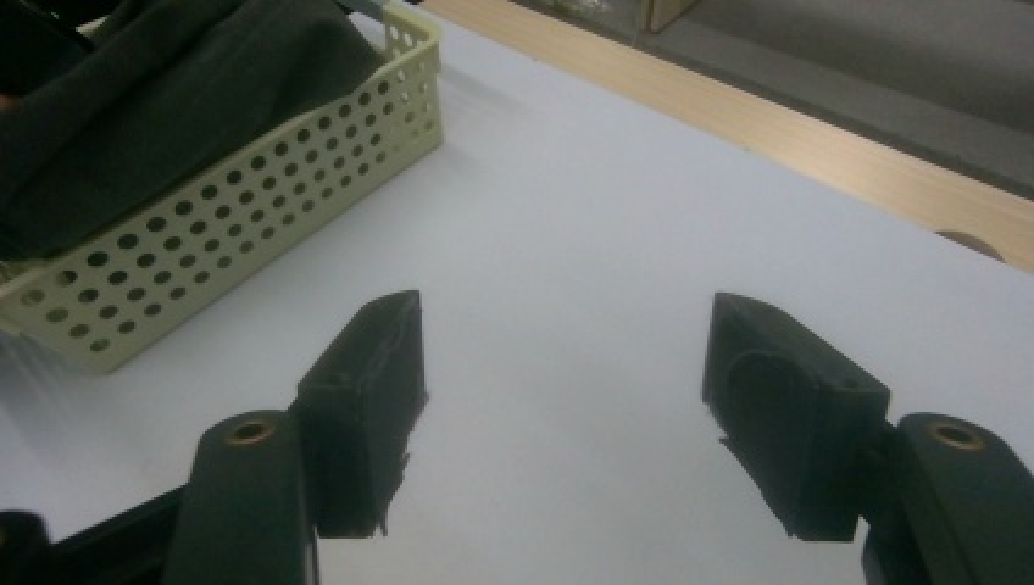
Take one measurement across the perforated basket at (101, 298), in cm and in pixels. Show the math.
Actual size ~ 26.9 cm
Edge pixels: (40, 341), (437, 57)
Apparent size = sqrt((437 - 40)**2 + (341 - 57)**2) = 488 px
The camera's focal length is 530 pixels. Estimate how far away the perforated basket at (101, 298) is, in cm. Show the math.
Distance from the camera = focal length * actual size / apparent size = 530 * 26.9 / 488 = 29.2 cm
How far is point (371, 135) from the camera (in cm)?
34.4
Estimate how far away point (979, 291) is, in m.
0.307
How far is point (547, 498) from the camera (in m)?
0.249
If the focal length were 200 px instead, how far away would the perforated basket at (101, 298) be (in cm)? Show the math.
Distance from the camera = focal length * actual size / apparent size = 200 * 26.9 / 488 = 11.0 cm
